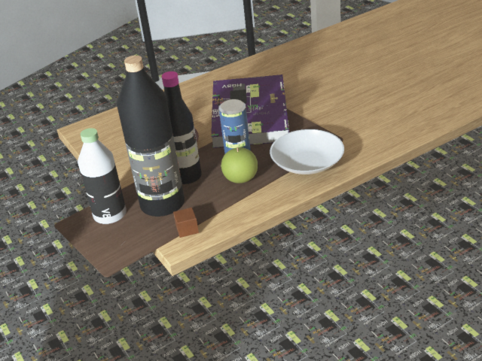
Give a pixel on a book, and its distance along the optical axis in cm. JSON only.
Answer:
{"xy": [258, 104], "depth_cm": 164.9}

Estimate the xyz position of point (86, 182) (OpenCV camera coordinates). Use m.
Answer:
(-0.283, 0.003, 1.362)

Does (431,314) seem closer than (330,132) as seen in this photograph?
No

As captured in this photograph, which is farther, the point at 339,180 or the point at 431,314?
the point at 431,314

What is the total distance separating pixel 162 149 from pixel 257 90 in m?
0.436

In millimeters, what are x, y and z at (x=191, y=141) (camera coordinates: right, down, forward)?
(-96, -75, 1440)

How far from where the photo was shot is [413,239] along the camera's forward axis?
2684 millimetres

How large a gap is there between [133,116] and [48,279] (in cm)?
158.3

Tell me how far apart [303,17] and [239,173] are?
2994 mm

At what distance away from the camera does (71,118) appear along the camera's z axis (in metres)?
3.605

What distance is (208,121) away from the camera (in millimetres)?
1675

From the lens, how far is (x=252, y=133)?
1.560m

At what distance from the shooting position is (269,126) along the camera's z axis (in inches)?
61.94

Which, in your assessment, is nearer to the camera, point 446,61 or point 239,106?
point 239,106

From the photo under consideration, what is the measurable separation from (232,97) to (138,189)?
1.299 ft

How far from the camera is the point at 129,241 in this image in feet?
4.472

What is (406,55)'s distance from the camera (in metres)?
1.831

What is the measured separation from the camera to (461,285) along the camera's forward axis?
8.143 feet
